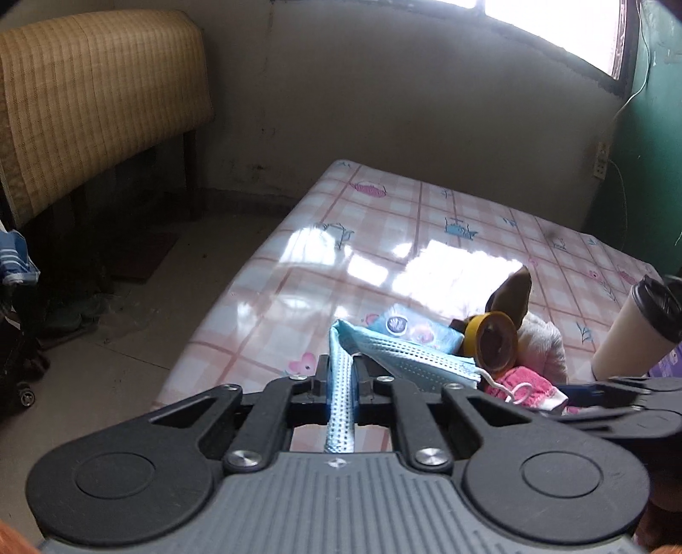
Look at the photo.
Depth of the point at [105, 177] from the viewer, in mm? 646
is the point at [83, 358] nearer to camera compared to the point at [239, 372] No.
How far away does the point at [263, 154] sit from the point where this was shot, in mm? 1092
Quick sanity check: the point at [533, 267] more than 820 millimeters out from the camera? No.
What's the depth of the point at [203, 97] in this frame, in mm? 785
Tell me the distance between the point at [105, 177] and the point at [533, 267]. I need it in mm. 995
